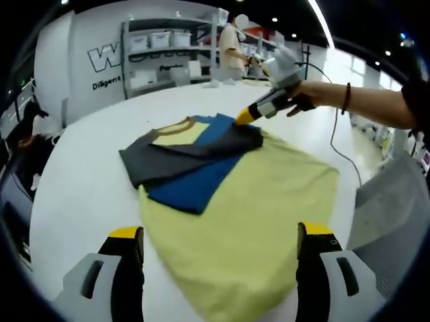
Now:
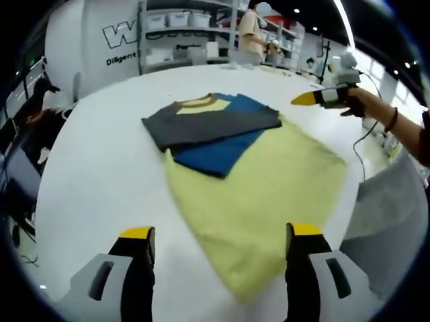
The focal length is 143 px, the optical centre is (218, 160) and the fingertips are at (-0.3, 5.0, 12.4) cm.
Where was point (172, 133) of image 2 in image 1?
[146, 166]
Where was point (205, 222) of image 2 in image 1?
[184, 264]
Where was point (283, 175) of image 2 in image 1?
[267, 201]
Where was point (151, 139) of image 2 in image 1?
[126, 173]
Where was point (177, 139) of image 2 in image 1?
[151, 174]
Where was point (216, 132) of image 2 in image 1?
[192, 162]
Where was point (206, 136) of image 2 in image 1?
[181, 167]
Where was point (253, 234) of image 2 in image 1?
[235, 273]
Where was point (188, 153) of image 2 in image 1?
[163, 188]
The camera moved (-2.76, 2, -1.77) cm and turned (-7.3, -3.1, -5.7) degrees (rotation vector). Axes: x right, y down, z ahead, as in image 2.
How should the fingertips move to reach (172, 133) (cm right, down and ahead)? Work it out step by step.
Same point in image 1: (146, 166)
Lens distortion: too large to triangulate
Estimated depth ~ 25.6 cm
Right of the camera ~ -8.6 cm
Down from the camera ~ -5.2 cm
From the fingertips = (right, down, depth) - fingertips = (-8.6, -5.2, 25.6) - (-0.3, 5.0, 12.4) = (-8.3, -10.2, 13.2) cm
Between the fingers? no
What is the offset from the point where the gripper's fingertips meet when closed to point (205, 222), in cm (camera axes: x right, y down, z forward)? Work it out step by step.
Same point in image 1: (184, 264)
Lens distortion: too large to triangulate
Estimated depth ~ 15.8 cm
Right of the camera ~ -1.4 cm
Down from the camera ~ 7.3 cm
From the fingertips = (right, down, depth) - fingertips = (-1.4, 7.3, 15.8) - (-0.3, 5.0, 12.4) = (-1.1, 2.3, 3.4) cm
Between the fingers? no
